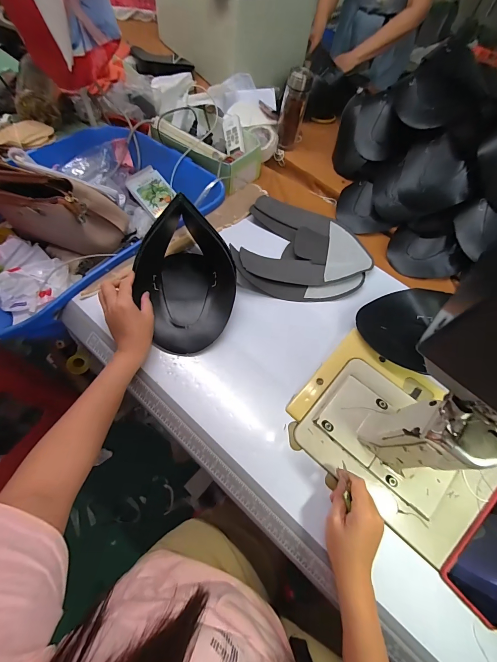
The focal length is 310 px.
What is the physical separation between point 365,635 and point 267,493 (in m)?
0.173

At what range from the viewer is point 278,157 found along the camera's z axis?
987 mm

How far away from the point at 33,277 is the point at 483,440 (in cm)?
81.0

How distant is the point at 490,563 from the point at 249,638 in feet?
1.415

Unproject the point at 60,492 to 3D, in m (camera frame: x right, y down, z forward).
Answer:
(-0.225, 0.193, 0.373)

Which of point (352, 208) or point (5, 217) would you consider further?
point (352, 208)

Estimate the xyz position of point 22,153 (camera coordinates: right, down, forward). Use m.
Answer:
(-0.499, -0.392, 0.688)

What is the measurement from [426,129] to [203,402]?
815mm

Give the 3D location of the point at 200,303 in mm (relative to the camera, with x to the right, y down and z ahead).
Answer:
(-86, -49, 554)

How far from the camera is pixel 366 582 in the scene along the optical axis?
1.180 feet

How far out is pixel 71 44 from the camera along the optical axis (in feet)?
2.244

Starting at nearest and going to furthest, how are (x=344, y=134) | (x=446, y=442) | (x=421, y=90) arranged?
(x=446, y=442), (x=421, y=90), (x=344, y=134)

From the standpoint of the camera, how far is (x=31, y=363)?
48.20 inches

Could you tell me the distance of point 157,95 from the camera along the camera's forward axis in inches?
38.13

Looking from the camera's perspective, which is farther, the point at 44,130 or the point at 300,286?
the point at 44,130

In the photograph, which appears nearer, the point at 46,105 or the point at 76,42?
the point at 76,42

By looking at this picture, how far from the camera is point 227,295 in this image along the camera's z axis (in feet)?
1.804

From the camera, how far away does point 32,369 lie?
123.2 cm

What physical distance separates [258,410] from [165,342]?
186 mm

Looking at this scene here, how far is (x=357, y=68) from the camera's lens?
129.6 cm

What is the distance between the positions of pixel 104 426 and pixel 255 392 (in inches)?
8.82

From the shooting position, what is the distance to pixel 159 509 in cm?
104.7

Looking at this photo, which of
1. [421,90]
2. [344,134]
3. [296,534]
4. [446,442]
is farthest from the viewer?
[344,134]
